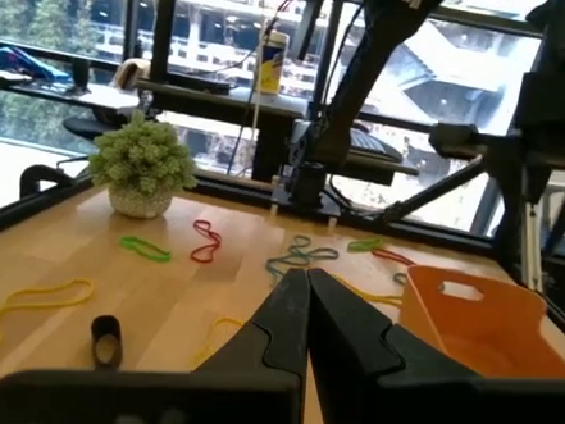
How much farther away does the surface at [386, 277] sit than the surface at [1, 304]? Give it in metres. Roughly is fine. Tell me briefly. 0.24 m.
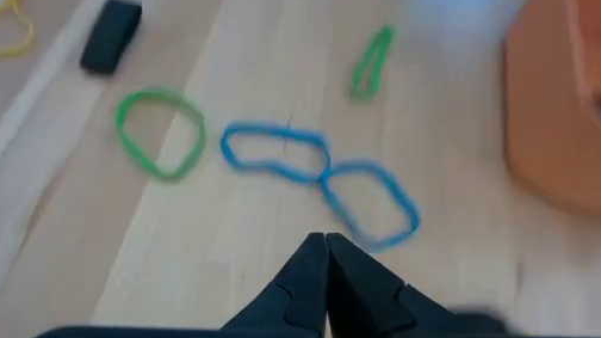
How much farther away does the surface at [378, 5] sit than the surface at [125, 177]? Give it in metres. Roughly is fine. Tell me briefly. 0.13 m.
